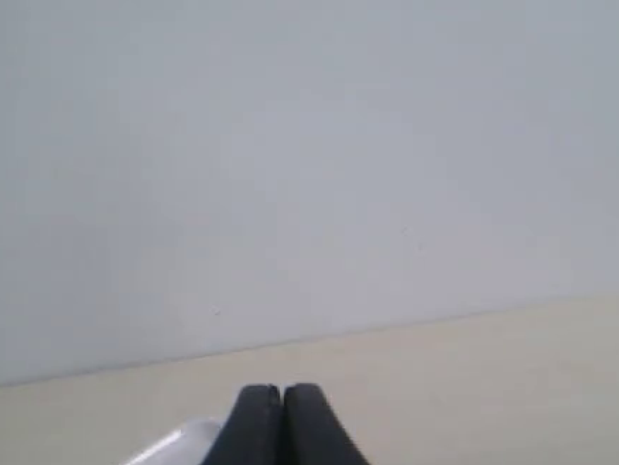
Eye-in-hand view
Q1. What's the z-distance of the point at (355, 187) from the camera?
A1. I'd say 67.2 centimetres.

Q2. Estimate depth: the point at (393, 20).
A2. I'd estimate 61.5 centimetres.

Q3. How far is the point at (478, 330) from where the picture was taken?
A3. The point at (478, 330) sits about 70.1 centimetres away.

Q4. How far off is the point at (313, 249) from whoever took this picture?
A4. About 69.4 centimetres.

Q5. Please report the distance between the lens and the point at (273, 339).
A5. I'd say 72.8 centimetres.

